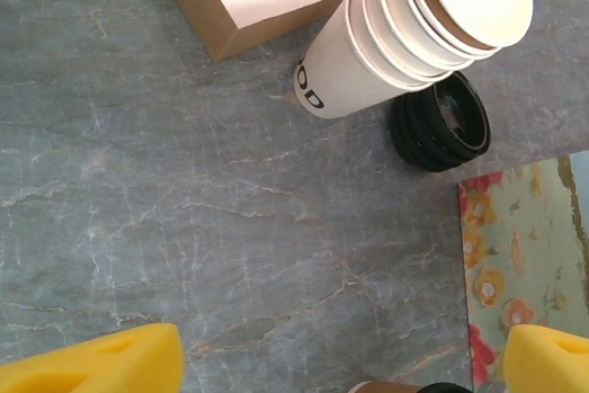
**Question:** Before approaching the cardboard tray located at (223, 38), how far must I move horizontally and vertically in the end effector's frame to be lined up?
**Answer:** Go 8.8 centimeters to the left and 2.5 centimeters up.

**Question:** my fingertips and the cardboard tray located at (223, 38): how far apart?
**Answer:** It's 27.9 centimeters.

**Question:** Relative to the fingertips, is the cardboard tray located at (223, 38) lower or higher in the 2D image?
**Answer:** The cardboard tray located at (223, 38) is higher in the 2D image.

